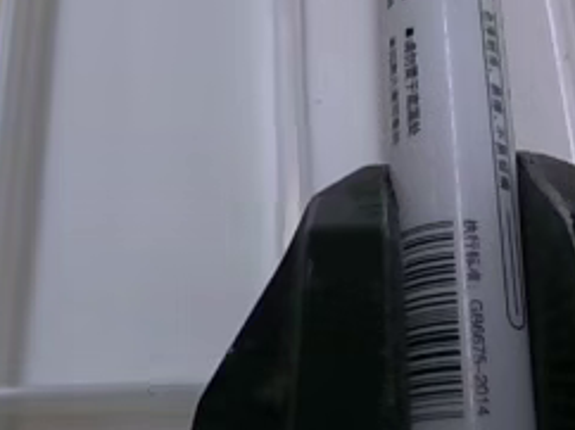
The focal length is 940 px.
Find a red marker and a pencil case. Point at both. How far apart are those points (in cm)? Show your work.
Red marker: at (440, 62), depth ≈ 9.6 cm
Pencil case: at (162, 136), depth ≈ 13.4 cm
Difference in the image plane ≈ 3.8 cm
Depth difference = 13.4 − 9.6 = 3.8 cm
Straight-line distance = √(difference in the image plane² + depth difference²) = √(3.8² + 3.8²) = 5.4 cm
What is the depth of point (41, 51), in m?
0.14
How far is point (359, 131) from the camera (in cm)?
14.0
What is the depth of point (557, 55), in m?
0.16
